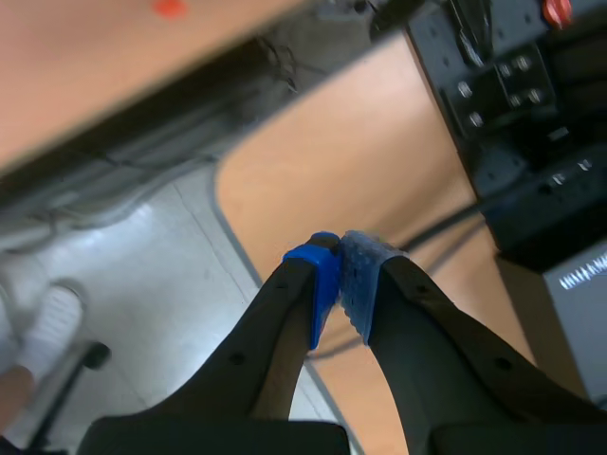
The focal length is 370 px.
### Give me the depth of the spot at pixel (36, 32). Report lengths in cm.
33.5cm

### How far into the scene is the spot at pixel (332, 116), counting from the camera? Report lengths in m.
0.363m

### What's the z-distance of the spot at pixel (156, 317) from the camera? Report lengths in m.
1.142m

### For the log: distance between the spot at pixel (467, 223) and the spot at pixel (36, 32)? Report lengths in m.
0.454m

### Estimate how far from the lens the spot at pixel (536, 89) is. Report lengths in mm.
324mm

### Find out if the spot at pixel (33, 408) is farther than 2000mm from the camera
No

